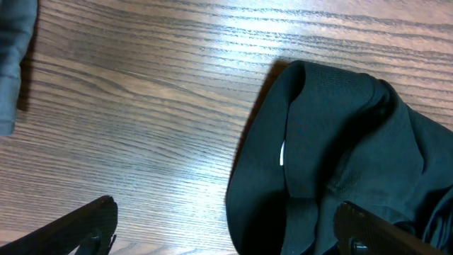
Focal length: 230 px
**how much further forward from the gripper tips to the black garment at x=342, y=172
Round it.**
About 0.09 metres.

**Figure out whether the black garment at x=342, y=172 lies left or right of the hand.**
Right.

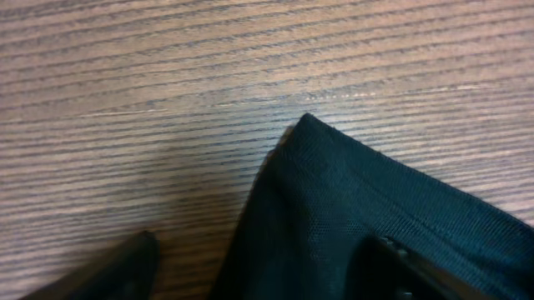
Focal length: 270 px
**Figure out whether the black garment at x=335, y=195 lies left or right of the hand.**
Right.

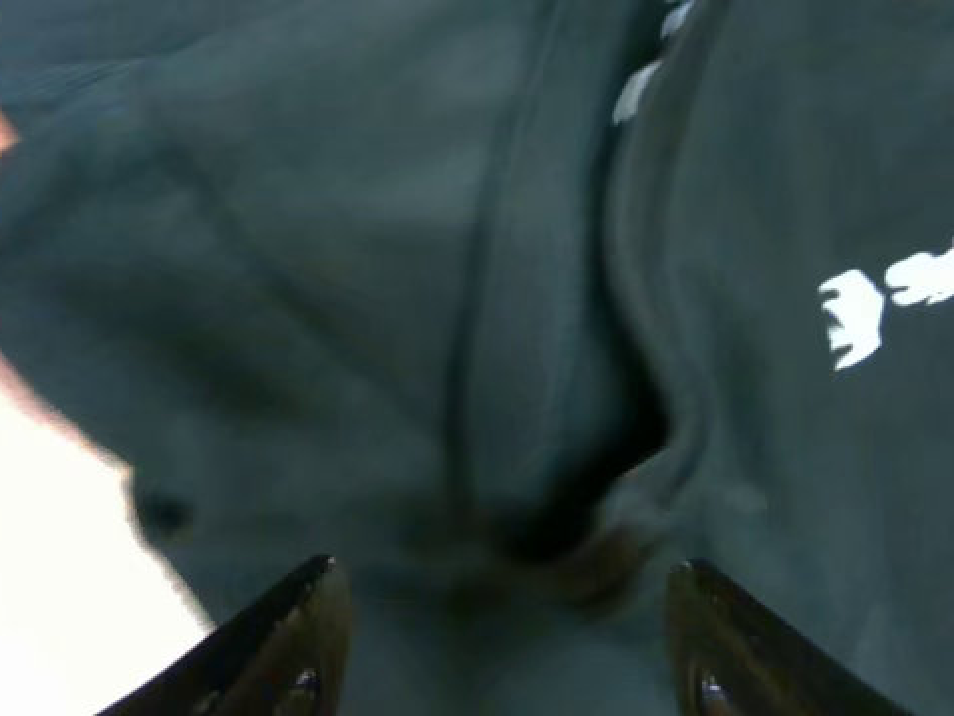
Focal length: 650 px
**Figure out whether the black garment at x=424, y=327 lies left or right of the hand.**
Left.

